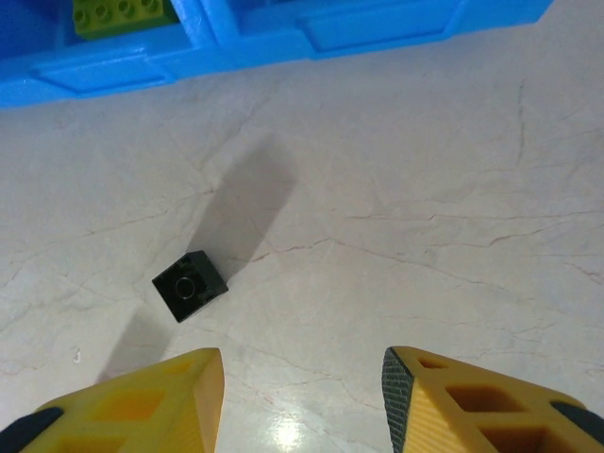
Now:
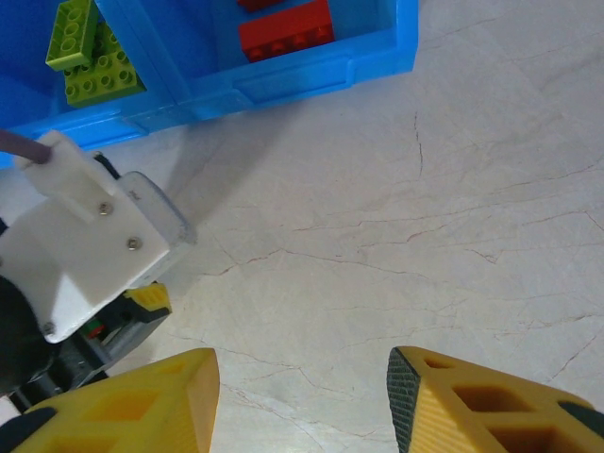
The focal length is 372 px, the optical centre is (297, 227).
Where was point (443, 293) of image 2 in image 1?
[527, 313]
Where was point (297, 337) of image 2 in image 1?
[341, 344]
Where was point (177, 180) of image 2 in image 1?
[208, 142]
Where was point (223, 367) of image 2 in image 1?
[249, 368]
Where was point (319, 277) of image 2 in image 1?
[374, 278]
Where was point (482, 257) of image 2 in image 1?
[585, 274]
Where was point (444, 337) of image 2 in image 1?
[521, 364]
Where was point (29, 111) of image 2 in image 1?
[28, 40]
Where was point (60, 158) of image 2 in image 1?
moved
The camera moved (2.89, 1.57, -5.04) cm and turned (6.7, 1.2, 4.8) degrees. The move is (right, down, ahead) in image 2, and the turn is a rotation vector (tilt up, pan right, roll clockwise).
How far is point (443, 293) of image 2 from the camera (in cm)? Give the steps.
Match in image 1: (527, 313)
Lens distortion: small
With the camera's turn undone = (527, 313) rotated by (-6.7, -1.2, -4.8) degrees = (532, 339)
Disparity in x = 532 − 443 = 89 px
Pixels from centre = 532 − 297 = 235 px
Depth = (focal length × move right − pixels from centre × move ahead) / disparity = (372 × 2.89 − 235 × (-5.04)) / 89 = (1075.08 − (-1184.4)) / 89 = 2259.48 / 89 = 25.4 cm
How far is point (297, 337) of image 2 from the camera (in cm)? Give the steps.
Match in image 1: (341, 344)
Lens distortion: small
With the camera's turn undone = (341, 344) rotated by (-6.7, -1.2, -4.8) degrees = (347, 389)
Disparity in y = 389 − 337 = 52 px
Pixels from centre = 389 − 227 = 162 px
Depth = (focal length × move down − pixels from centre × move ahead) / disparity = (372 × 1.57 − 162 × (-5.04)) / 52 = (584.04 − (-816.48)) / 52 = 1400.52 / 52 = 26.9 cm
